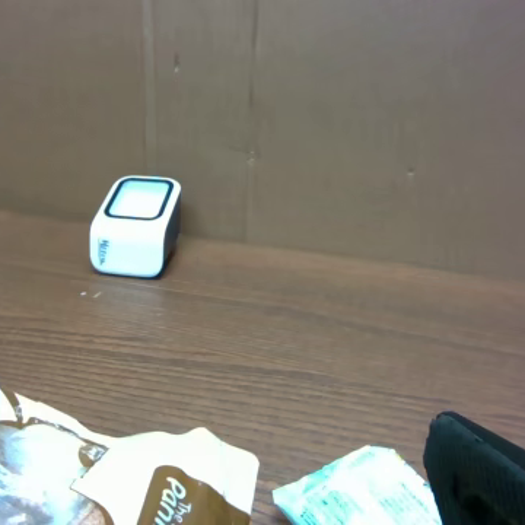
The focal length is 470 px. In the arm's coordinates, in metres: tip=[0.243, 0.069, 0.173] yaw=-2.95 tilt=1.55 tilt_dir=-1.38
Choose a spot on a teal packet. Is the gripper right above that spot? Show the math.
Teal packet: at (366, 489)
Spot straight below the gripper: below the picture
Error right in the picture ~ 0.093 m
Error up in the picture ~ 0.111 m
Picture right, in the arm's axes = (cos(yaw), sin(yaw)) = (cos(-2.95), sin(-2.95)) = (-0.982, -0.190)
Picture up, in the arm's axes = (-sin(yaw), cos(yaw)) = (0.190, -0.982)
Move = error right * picture right + error up * picture up = 0.093 * (-0.982, -0.190) + 0.111 * (0.190, -0.982) = (-0.070, -0.127) m
Goal = tip + move = (0.243, 0.069) + (-0.070, -0.127) = (0.173, -0.058) m
Length of the move = sqrt((-0.070)**2 + (-0.127)**2) = 0.145 m
Lined up (within 0.02 m)? 0.145 >= 0.02, so no
